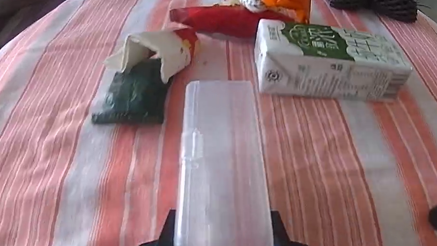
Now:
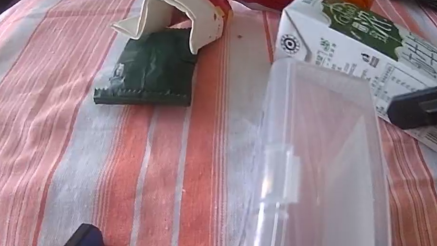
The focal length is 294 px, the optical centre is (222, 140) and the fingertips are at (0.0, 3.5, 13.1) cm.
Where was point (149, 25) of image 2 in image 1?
[131, 60]
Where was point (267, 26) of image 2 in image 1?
[229, 50]
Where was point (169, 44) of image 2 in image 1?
[147, 75]
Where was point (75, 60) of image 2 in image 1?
[74, 89]
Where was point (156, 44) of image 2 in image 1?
[137, 76]
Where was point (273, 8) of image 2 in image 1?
[232, 35]
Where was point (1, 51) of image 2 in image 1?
[10, 82]
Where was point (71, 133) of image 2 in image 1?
[76, 148]
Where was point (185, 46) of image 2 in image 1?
[158, 77]
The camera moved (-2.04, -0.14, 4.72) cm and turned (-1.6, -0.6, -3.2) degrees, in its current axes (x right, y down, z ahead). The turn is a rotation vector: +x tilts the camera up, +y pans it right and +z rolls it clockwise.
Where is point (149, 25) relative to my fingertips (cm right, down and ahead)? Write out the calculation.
In image 1: (131, 60)
Lens distortion: too large to triangulate
Depth by eye ≈ 16.2 cm
Right of the camera ≈ -4.4 cm
Down from the camera ≈ -6.8 cm
Offset = (right, down, depth) − fingertips = (-4.4, -6.8, 16.2) − (0.0, 3.5, 13.1) = (-4.4, -10.3, 3.1) cm
If I closed now, would that point be between the fingertips? no
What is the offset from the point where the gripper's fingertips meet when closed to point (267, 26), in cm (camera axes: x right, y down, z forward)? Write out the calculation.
In image 1: (229, 50)
Lens distortion: too large to triangulate
Depth by eye ≈ 20.4 cm
Right of the camera ≈ 3.4 cm
Down from the camera ≈ -8.4 cm
Offset = (right, down, depth) − fingertips = (3.4, -8.4, 20.4) − (0.0, 3.5, 13.1) = (3.4, -11.9, 7.3) cm
If I closed now, would that point be between the fingertips? no
